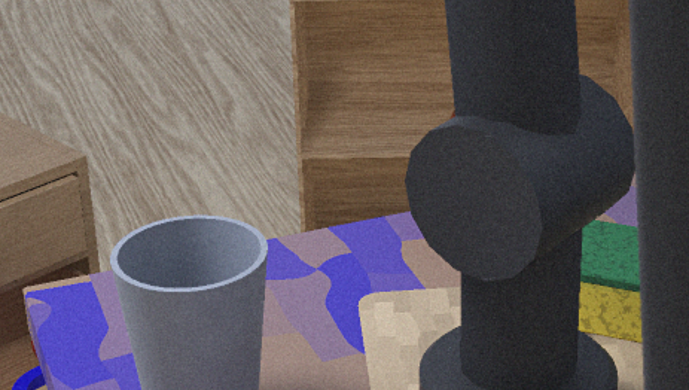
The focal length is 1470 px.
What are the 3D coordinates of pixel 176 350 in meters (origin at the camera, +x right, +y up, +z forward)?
(-0.074, -0.068, 0.647)

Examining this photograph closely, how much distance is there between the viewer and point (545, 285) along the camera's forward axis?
2.074ft

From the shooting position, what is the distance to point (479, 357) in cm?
65.7

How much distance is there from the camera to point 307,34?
2.62 metres

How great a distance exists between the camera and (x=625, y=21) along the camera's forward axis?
8.155 feet

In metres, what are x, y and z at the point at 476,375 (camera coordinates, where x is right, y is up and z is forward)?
(0.059, -0.081, 0.662)

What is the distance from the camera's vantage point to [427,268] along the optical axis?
83.2cm

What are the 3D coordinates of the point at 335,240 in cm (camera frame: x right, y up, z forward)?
(-0.5, -2.7, 86.5)

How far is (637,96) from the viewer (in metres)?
0.30

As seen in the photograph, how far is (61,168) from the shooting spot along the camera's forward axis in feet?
5.67

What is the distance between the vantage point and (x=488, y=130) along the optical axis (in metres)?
0.59

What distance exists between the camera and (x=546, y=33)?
586mm
